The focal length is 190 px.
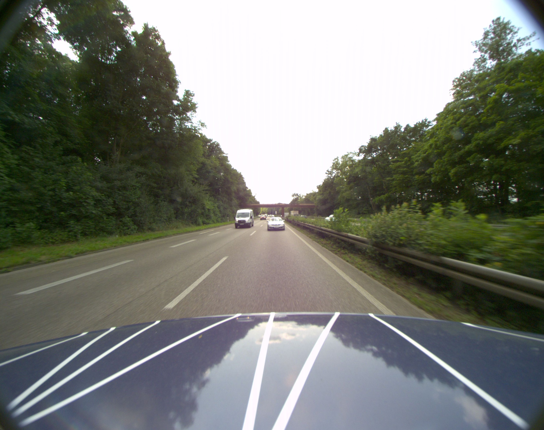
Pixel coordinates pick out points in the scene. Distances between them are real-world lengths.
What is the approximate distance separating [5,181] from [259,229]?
56.6ft

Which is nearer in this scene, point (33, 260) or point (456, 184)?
point (33, 260)

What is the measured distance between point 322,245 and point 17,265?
1187 centimetres

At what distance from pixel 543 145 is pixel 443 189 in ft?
35.3

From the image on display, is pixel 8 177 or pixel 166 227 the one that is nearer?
pixel 8 177

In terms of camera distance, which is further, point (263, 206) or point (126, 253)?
point (263, 206)

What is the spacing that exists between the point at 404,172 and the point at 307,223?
2138 cm

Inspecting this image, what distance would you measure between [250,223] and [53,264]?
703 inches

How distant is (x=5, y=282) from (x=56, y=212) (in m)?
6.33

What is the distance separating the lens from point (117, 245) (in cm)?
1078

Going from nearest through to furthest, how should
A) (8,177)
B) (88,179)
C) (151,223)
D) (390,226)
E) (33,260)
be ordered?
(390,226)
(33,260)
(8,177)
(88,179)
(151,223)

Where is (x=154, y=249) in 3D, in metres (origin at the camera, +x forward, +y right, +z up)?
(10.37, -6.41, -1.74)

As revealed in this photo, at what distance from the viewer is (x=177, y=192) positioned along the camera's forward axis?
24.9 metres

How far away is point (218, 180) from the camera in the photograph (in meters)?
41.6

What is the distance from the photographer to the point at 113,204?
580 inches

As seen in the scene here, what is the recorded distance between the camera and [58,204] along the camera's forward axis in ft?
33.3

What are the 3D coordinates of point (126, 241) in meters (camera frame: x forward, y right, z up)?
(12.47, -9.55, -1.57)

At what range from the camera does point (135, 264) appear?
7.21 meters

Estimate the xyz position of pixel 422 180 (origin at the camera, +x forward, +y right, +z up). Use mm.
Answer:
(23239, 18132, 4465)

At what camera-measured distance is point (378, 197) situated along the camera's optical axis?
35.9 m

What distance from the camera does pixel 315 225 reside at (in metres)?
15.0

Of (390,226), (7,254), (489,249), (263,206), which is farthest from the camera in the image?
(263,206)

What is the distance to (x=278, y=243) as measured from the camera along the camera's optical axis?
11092 millimetres
